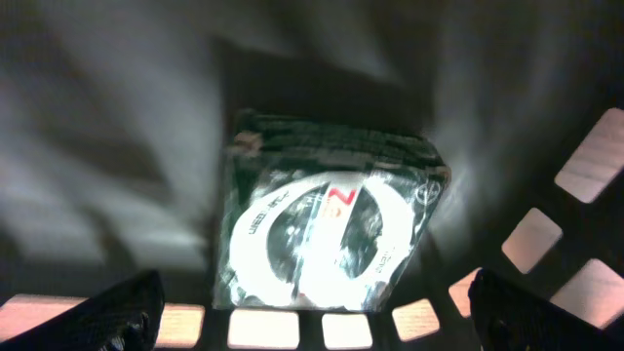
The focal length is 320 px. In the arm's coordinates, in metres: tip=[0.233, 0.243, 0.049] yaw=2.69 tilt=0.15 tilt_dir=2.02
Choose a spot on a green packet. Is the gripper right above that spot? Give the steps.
Green packet: pixel (334, 186)
Going straight down, the gripper lands at: (309, 272)
Error right in the image ≈ 0.007 m
Error up in the image ≈ 0.031 m
Image right, in the arm's axes = (cos(yaw), sin(yaw)) = (cos(2.69), sin(2.69)) = (-0.900, 0.436)
Image up, in the arm's axes = (-sin(yaw), cos(yaw)) = (-0.436, -0.900)
Move = error right · image right + error up · image up = 0.007 · (-0.900, 0.436) + 0.031 · (-0.436, -0.900) = (-0.020, -0.025) m
New position = tip + move = (0.233, 0.243) + (-0.020, -0.025) = (0.213, 0.218) m
Length of the move = √((-0.020)² + (-0.025)²) = 0.032 m
Lined up (within 0.02 m)? 0.032 ≥ 0.02, so no
